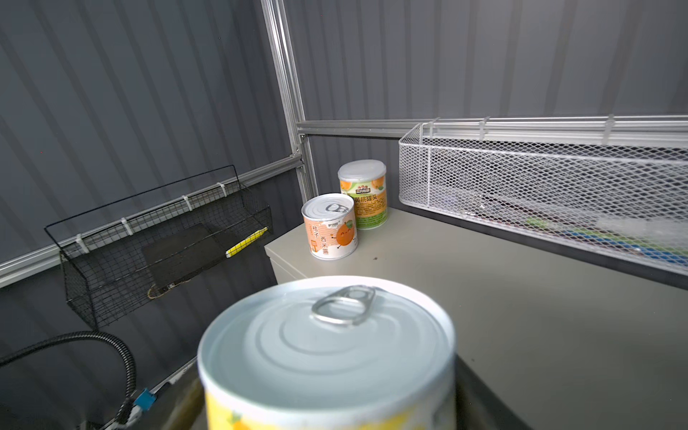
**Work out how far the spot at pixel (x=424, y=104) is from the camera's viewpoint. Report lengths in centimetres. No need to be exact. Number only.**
48

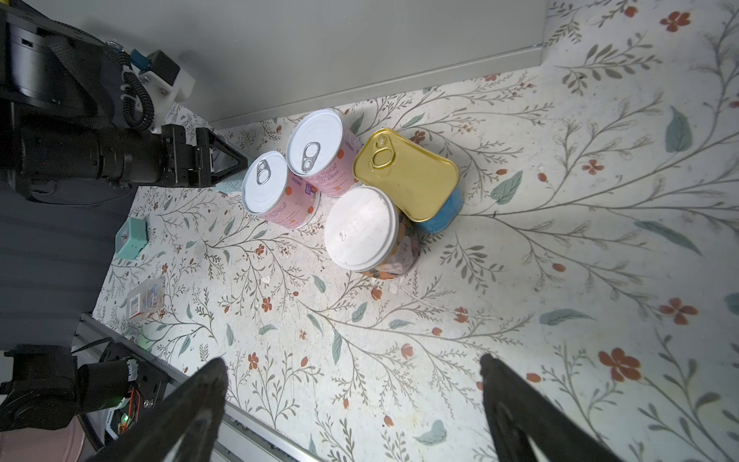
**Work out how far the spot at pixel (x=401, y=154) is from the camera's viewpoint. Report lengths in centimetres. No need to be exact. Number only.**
24

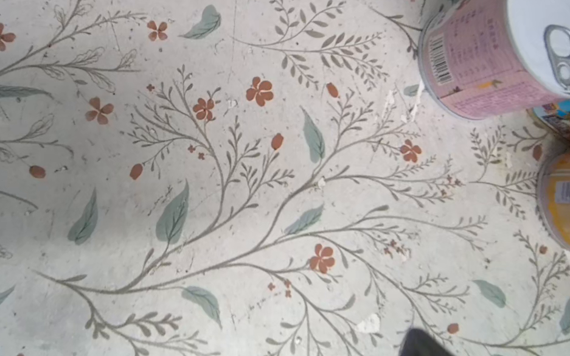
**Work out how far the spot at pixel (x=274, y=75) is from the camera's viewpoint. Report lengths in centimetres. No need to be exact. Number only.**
25

